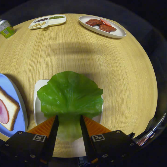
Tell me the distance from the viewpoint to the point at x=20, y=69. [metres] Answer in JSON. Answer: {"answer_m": 0.152}
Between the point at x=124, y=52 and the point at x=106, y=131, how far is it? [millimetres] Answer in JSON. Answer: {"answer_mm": 248}
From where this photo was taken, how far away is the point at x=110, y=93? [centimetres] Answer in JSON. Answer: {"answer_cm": 17.7}
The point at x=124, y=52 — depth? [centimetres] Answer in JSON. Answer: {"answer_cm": 20.6}
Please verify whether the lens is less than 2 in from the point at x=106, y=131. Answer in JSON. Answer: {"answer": false}
